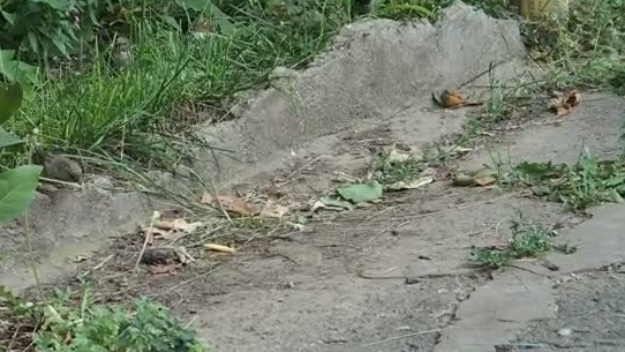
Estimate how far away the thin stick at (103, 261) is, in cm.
364.1
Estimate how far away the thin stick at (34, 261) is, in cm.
335.1
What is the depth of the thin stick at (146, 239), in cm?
377.1
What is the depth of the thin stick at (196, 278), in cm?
346.8
